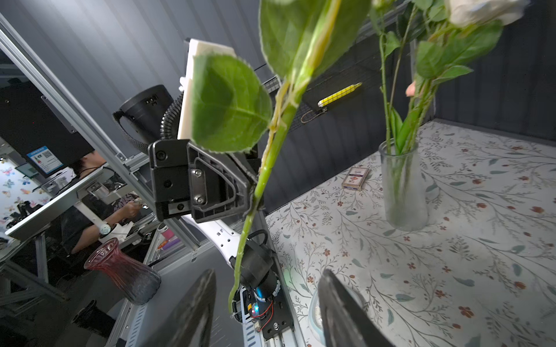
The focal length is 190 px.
### Which side of the green leaf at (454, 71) do I nudge, right or left, so it ends up closer to the middle of the image?
right

### If you swept your gaze across the photo from one side edge to the other, which edge, right or left, should you start from to reach the green leaf as late as possible?
left

### Would the centre of the photo get closer to the flower at (468, 12) if the flower at (468, 12) were nudged slightly rightward?
no

